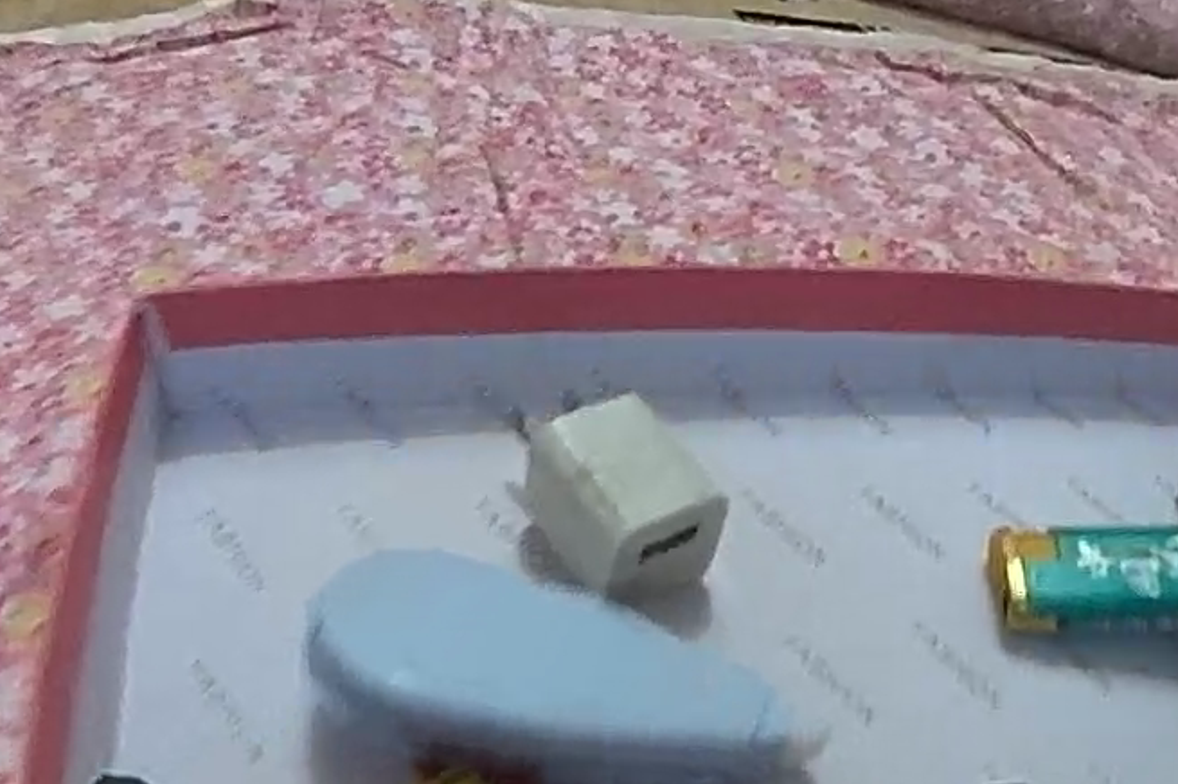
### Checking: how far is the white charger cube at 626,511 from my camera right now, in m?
0.185 metres or so.

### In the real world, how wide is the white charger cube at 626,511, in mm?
Probably around 30 millimetres.

